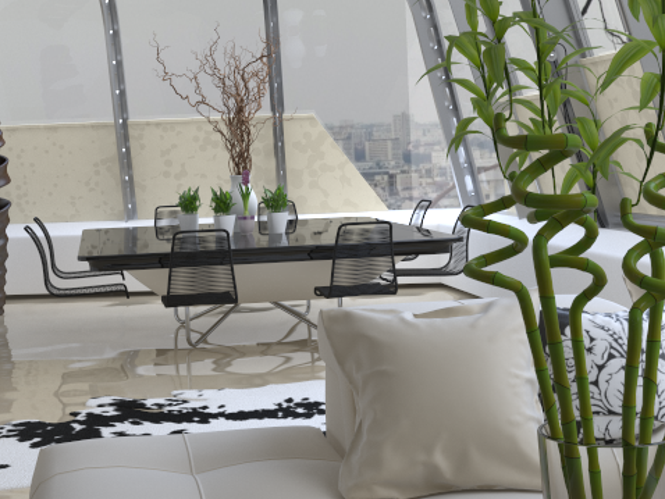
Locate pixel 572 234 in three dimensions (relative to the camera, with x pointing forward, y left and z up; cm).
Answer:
(893, -172, 11)

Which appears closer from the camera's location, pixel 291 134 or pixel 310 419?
pixel 310 419

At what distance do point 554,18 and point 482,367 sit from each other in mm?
5797

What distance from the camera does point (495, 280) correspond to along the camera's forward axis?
1827 mm

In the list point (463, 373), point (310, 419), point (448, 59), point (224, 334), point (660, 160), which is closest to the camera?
point (448, 59)

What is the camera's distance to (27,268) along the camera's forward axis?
39.5 feet

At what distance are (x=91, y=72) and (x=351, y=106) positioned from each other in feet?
8.46

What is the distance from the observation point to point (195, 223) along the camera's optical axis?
9.29 metres

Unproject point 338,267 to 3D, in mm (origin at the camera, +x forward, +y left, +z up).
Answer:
(7581, -37, -109)

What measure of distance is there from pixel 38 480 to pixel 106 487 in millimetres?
366

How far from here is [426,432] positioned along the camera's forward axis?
3.13 metres

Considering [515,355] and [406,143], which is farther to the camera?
[406,143]

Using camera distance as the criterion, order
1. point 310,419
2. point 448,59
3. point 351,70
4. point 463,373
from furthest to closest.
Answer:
point 351,70, point 310,419, point 463,373, point 448,59

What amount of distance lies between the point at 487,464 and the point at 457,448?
86 mm

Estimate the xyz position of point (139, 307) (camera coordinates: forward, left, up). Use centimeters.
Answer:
(1113, 174, -52)

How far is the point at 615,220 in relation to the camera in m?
8.73

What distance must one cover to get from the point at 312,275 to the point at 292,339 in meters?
0.77

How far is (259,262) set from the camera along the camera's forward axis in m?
7.86

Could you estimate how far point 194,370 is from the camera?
7.82 m

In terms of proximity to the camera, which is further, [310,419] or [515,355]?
[310,419]

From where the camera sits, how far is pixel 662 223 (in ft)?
26.3

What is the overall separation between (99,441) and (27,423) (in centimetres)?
274

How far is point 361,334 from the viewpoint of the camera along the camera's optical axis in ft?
10.9
